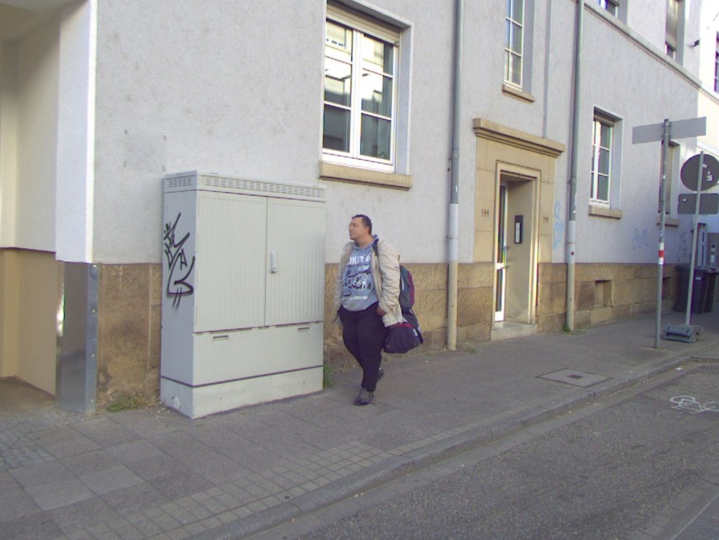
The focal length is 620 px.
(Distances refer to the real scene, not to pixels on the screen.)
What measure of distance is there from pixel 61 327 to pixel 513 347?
18.6 feet

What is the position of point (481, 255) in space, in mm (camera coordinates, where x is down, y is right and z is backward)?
(-201, 1682, -8669)

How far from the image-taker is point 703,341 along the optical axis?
391 inches

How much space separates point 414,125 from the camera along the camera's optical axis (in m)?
7.42

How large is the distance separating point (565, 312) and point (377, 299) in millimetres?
6289

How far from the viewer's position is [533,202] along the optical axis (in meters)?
9.87

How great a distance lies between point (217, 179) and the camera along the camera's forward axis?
4.76m

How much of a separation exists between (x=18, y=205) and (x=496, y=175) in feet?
20.1

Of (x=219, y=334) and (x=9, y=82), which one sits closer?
(x=219, y=334)

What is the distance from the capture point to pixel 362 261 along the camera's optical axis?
5445 millimetres

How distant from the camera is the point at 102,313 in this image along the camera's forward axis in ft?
15.2

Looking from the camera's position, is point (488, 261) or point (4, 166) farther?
point (488, 261)

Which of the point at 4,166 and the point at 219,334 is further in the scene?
the point at 4,166

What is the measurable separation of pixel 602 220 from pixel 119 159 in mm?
9373

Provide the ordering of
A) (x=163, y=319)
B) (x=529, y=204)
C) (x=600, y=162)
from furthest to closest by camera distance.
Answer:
(x=600, y=162), (x=529, y=204), (x=163, y=319)

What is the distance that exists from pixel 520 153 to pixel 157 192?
6075mm

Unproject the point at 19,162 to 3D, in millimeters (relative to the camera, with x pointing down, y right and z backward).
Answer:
(-968, -3179, -5519)

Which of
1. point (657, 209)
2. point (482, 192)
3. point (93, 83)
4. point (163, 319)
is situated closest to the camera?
point (93, 83)

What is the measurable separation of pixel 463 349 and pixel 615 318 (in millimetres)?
5651

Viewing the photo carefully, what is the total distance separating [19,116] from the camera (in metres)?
5.51

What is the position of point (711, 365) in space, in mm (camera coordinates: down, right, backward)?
(1165, 4459, -8209)

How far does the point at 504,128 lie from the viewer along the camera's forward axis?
878cm

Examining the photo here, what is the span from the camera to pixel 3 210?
554 centimetres
